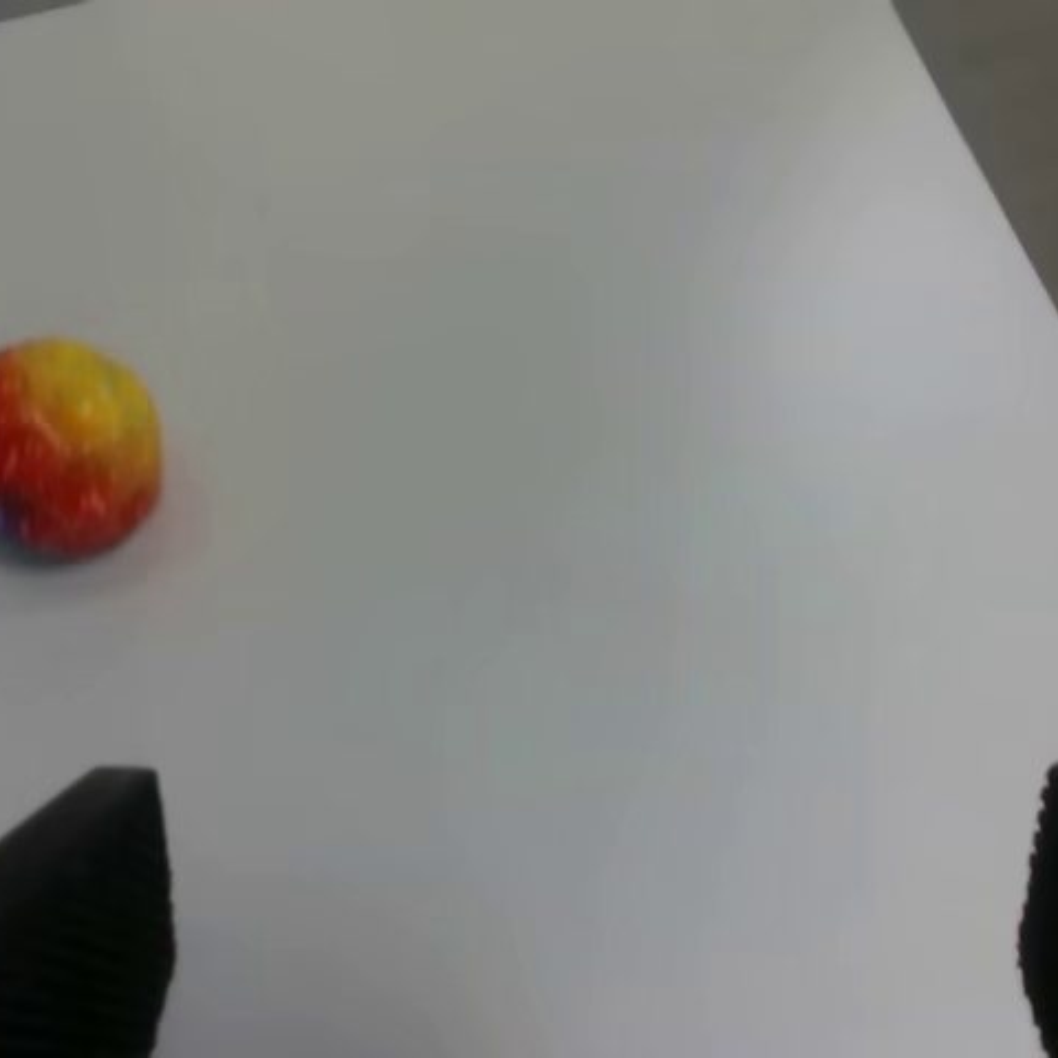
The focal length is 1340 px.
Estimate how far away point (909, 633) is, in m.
0.388
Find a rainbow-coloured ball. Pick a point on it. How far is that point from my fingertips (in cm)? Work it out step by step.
Where the fingertips would meet: at (603, 864), depth ≈ 12.0 cm
Rainbow-coloured ball: at (45, 430), depth ≈ 38.4 cm
Forward = object depth - fingertip depth = 38.4 - 12.0 = 26.4 cm
Right of the fingertips ≈ -15.3 cm
Down from the fingertips ≈ -5.8 cm
Distance = √(forward² + right² + down²) = √(26.4² + (-15.3)² + (-5.8)²) = 31.1 cm
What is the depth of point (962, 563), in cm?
40.0
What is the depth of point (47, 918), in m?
0.093
